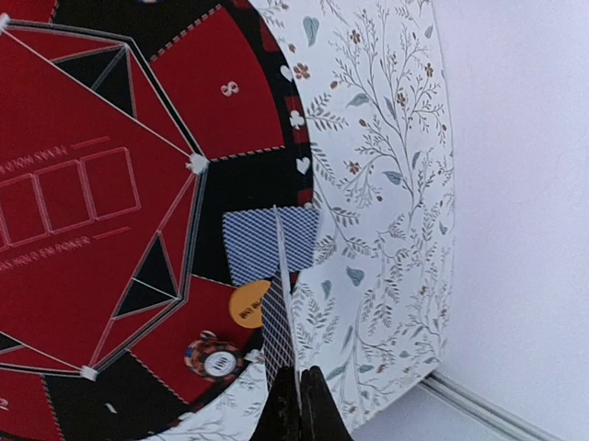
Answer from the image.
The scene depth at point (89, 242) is 196 mm.
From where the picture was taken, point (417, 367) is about 455 mm away.
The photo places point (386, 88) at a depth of 313 mm.
